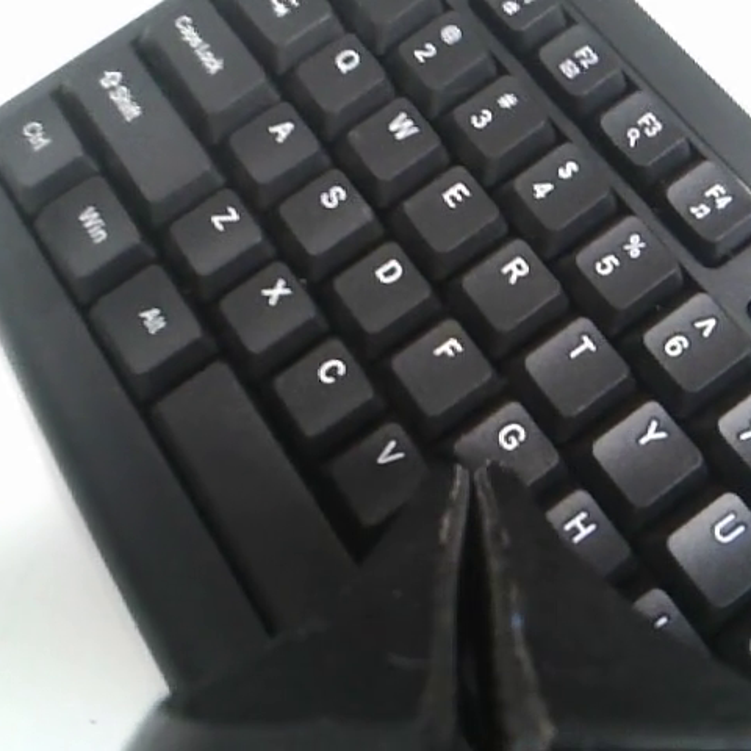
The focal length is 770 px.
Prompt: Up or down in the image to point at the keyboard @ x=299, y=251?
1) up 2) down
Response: 1

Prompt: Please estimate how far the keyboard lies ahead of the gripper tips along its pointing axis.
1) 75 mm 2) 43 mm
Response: 2

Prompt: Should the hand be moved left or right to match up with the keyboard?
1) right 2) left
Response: 2

